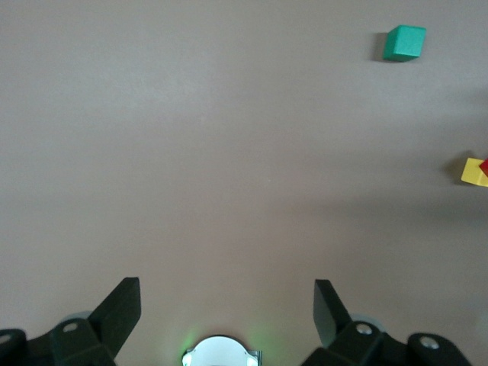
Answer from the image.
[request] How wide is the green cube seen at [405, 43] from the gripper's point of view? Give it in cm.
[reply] approximately 6.7 centimetres
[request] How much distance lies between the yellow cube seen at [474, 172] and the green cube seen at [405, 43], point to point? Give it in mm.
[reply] approximately 300 millimetres
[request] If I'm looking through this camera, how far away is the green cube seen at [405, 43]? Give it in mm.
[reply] approximately 536 millimetres
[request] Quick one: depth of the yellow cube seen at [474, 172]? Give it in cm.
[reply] approximately 59.9 centimetres
